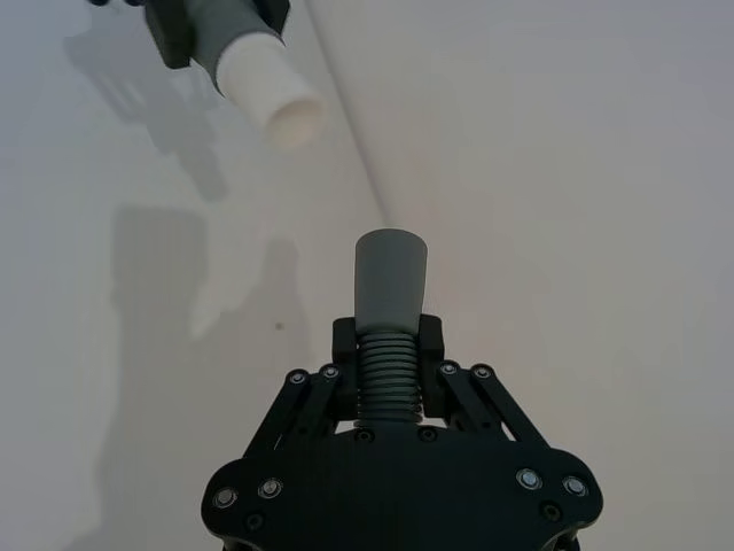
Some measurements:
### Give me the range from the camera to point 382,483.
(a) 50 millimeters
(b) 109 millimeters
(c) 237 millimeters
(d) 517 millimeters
(b) 109 millimeters

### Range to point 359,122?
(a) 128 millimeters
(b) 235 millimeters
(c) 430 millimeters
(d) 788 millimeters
(c) 430 millimeters

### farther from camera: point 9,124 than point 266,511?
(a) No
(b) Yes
(b) Yes

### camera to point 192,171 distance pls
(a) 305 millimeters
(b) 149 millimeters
(a) 305 millimeters

